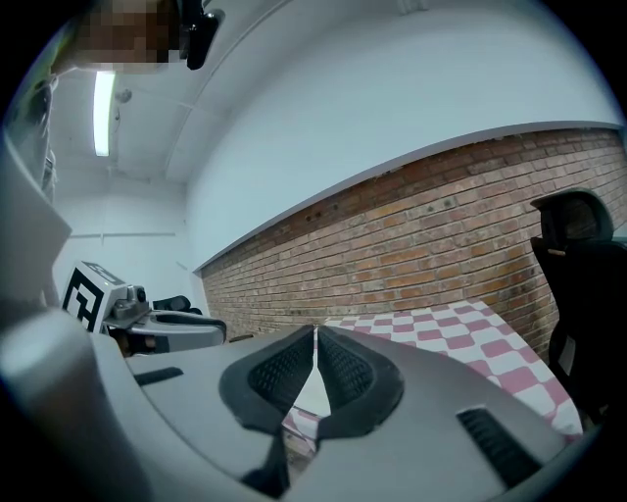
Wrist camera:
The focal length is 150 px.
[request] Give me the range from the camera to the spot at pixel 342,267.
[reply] 0.804 meters.
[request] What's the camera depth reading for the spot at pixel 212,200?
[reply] 1.427 meters.
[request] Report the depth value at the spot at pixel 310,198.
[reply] 0.750 meters.
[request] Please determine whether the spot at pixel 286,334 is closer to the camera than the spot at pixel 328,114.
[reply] Yes.
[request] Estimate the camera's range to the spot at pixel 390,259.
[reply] 0.668 meters.
